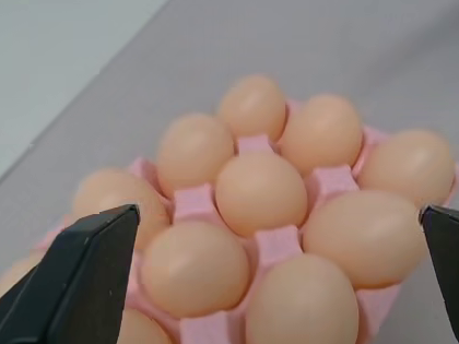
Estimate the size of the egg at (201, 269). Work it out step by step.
True span ≈ 3.9 cm
Edge pixels: (141, 269), (249, 269)
Apparent span = 249 − 141 = 108 px
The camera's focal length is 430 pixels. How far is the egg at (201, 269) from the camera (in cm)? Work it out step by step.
Distance = focal length × true span / apparent span = 430 × 3.9 / 108 = 15.5 cm
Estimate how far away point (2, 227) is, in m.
0.236
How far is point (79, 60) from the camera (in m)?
0.355
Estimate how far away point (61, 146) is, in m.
0.279
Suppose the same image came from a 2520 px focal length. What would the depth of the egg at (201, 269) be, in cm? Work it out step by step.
Distance = focal length × true span / apparent span = 2520 × 3.9 / 108 = 91.0 cm
